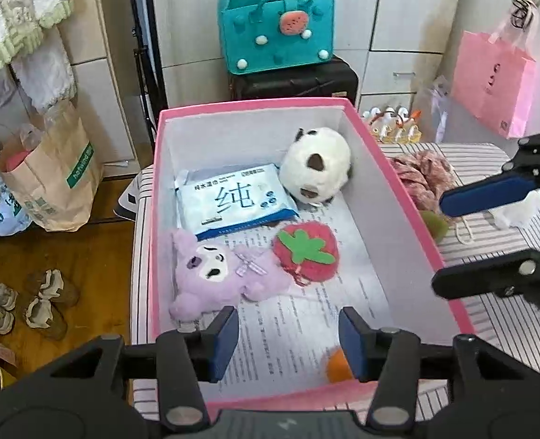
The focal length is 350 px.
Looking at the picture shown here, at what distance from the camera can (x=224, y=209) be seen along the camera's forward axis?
0.37m

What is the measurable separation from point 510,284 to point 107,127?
1318 millimetres

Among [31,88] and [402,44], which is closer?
[31,88]

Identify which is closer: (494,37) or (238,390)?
(238,390)

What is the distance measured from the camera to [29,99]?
3.109 feet

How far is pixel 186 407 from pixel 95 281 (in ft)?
3.79

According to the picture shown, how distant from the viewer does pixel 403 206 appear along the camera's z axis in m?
0.28

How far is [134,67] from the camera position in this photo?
1174 mm

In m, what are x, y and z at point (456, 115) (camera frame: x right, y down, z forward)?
(0.682, -0.393, 1.125)

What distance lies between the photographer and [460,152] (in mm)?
500

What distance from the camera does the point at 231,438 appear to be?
0.164 ft

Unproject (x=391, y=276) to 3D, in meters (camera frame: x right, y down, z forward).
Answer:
(0.113, 0.053, 0.311)

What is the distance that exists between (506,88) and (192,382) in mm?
1093

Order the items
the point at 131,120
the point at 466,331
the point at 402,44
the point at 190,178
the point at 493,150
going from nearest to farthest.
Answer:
1. the point at 466,331
2. the point at 190,178
3. the point at 493,150
4. the point at 402,44
5. the point at 131,120

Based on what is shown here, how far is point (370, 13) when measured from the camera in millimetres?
973

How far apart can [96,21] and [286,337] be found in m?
1.08

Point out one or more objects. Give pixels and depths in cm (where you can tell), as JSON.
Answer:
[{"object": "striped cloth", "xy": [500, 249]}, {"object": "teal bag", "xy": [279, 30], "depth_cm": 79.4}, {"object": "purple plush", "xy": [218, 272], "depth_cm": 29.6}, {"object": "pink box", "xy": [382, 164], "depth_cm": 30.6}, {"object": "white panda plush", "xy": [316, 169], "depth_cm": 34.2}, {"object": "blue wipes pack", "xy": [232, 199], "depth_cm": 38.1}]

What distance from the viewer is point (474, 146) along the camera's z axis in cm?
51.7
